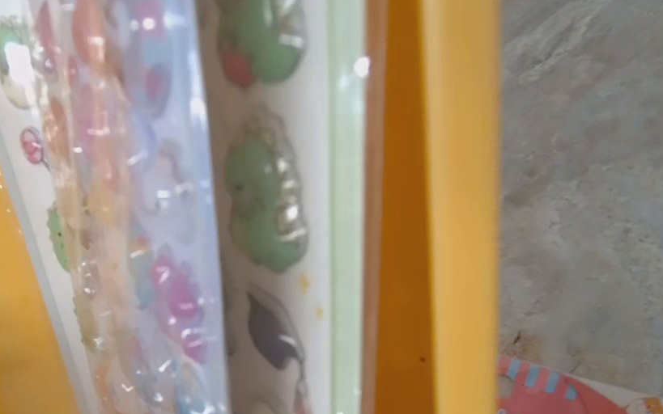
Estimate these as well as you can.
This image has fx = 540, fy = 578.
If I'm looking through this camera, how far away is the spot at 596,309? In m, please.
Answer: 0.209 m
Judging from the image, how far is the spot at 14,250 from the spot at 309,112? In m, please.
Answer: 0.143 m
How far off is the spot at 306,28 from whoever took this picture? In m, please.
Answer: 0.067 m
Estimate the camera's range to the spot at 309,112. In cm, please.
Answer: 6.8 cm
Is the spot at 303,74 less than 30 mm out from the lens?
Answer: no
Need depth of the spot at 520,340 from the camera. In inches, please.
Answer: 8.4 in
